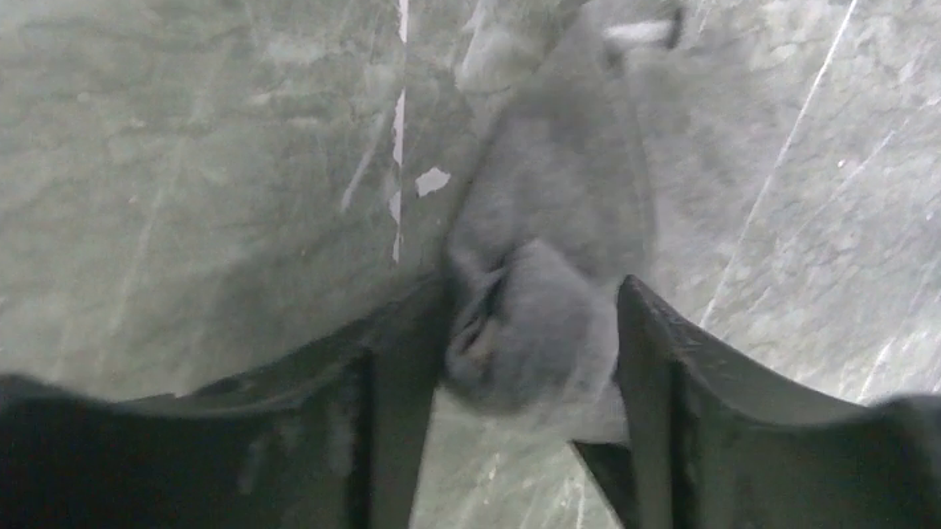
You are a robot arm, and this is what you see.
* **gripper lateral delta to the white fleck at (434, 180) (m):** 0.02 left
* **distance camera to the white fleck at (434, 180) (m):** 0.14
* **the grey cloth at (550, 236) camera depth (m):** 0.16
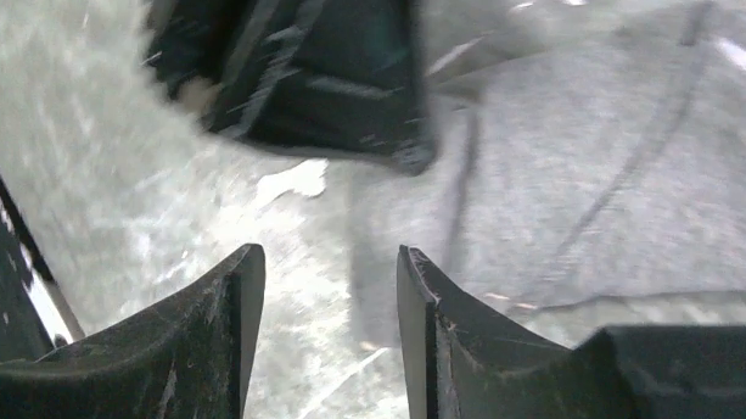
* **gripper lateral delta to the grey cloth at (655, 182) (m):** 0.12 right
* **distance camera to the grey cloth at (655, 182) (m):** 0.19
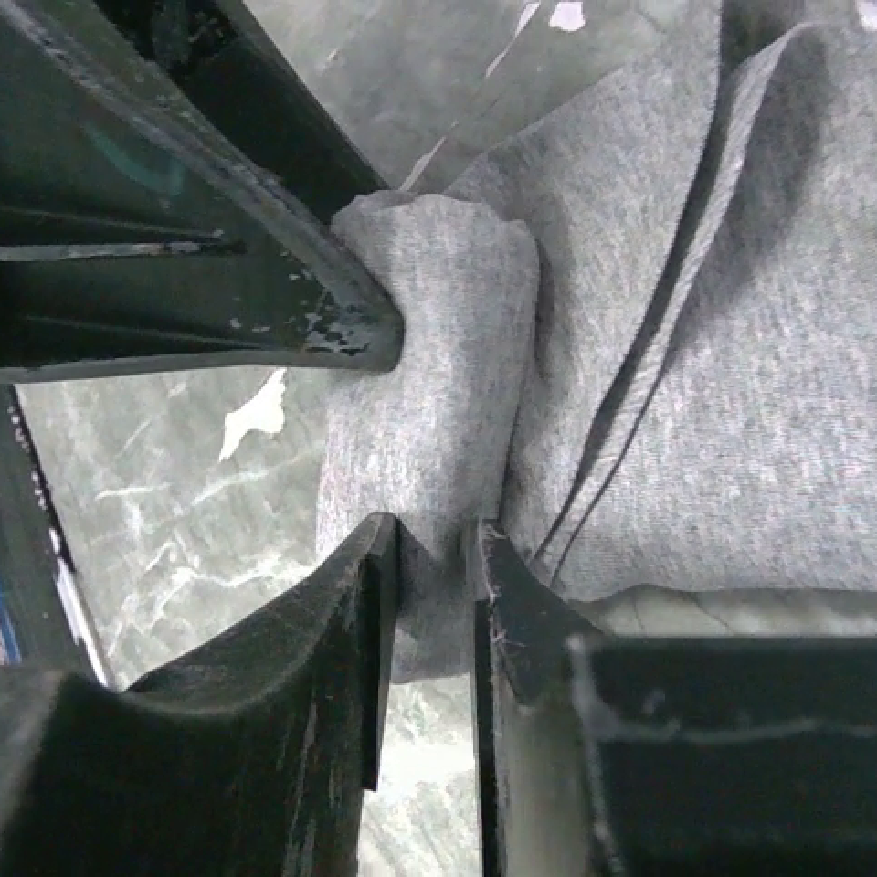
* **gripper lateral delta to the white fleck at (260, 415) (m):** 0.05 left
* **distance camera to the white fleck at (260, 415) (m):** 0.22
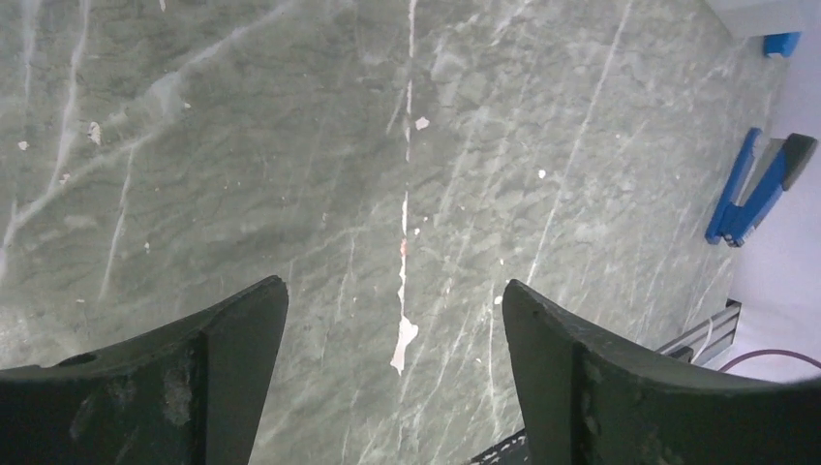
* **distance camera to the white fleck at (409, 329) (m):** 0.26
